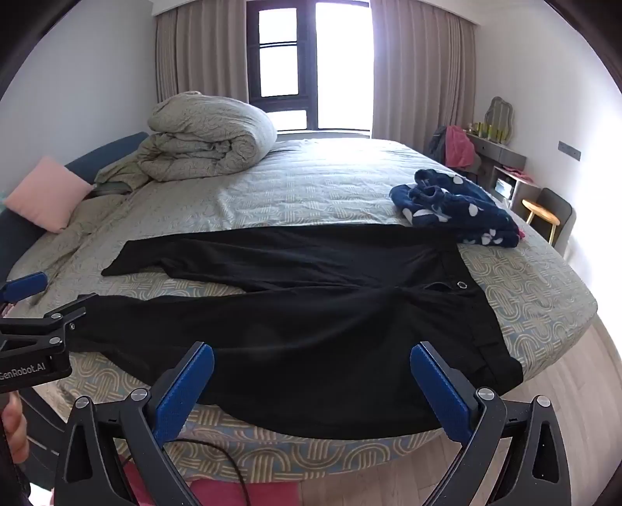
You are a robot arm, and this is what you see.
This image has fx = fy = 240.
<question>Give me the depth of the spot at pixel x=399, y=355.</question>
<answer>Depth: 9.7 in.</answer>
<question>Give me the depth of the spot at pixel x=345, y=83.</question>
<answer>Depth: 75.1 in.</answer>
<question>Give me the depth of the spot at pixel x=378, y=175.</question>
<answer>Depth: 31.1 in.</answer>
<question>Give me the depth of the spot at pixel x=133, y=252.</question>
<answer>Depth: 17.7 in.</answer>
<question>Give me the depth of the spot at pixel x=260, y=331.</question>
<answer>Depth: 11.1 in.</answer>
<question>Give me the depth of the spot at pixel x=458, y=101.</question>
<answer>Depth: 69.2 in.</answer>
